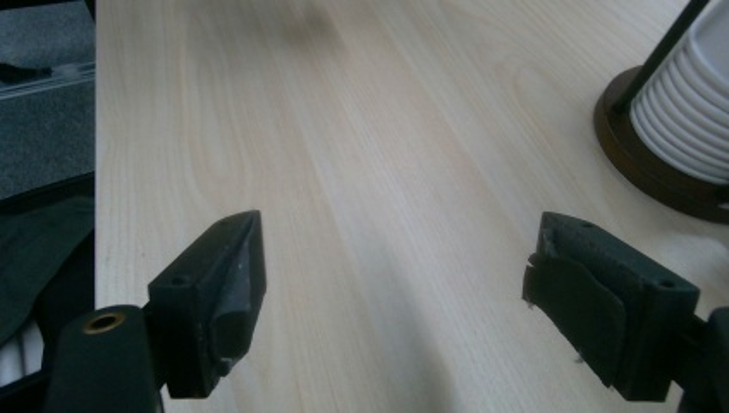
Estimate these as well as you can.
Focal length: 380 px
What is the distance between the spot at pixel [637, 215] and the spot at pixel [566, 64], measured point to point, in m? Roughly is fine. 0.11 m
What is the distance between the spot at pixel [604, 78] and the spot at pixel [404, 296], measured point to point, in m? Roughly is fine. 0.20 m
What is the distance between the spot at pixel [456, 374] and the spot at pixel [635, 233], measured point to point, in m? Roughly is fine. 0.11 m
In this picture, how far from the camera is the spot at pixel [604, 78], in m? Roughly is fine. 0.24 m
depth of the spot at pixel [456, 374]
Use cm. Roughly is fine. 15 cm
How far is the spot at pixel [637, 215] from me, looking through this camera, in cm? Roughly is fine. 18 cm
